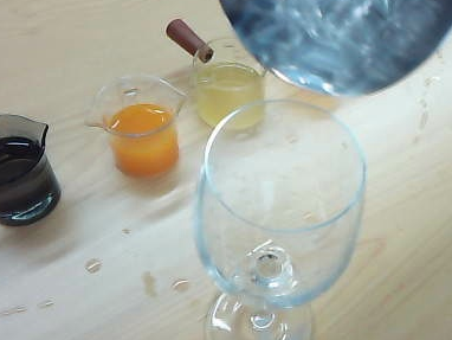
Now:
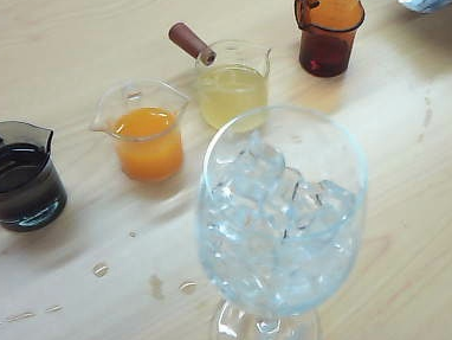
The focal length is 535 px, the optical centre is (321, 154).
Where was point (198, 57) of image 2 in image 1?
[195, 54]
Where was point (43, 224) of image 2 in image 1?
[36, 219]
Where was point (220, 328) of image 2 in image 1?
[214, 323]
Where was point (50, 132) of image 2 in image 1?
[45, 126]
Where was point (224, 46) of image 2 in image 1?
[222, 44]
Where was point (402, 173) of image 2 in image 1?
[398, 175]
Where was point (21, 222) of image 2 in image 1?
[14, 216]
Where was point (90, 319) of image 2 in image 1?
[82, 315]
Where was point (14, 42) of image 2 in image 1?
[10, 34]
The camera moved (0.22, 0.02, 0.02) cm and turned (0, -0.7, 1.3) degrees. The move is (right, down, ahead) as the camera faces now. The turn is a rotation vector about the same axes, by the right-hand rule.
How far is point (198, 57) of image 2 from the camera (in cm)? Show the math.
Same point in image 1: (195, 54)
Lens distortion: small
Without the rotation = (195, 54) rotated by (0, 0.7, -1.3) degrees = (200, 57)
Disparity in x = 200 - 198 = 2 px, too small to triangulate
Depth: about 46.2 cm
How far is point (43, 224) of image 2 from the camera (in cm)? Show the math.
Same point in image 1: (36, 219)
Lens distortion: small
Without the rotation = (36, 219) rotated by (0, 0.7, -1.3) degrees = (46, 225)
Disparity in x = 46 - 43 = 3 px, too small to triangulate
Depth: about 39.3 cm
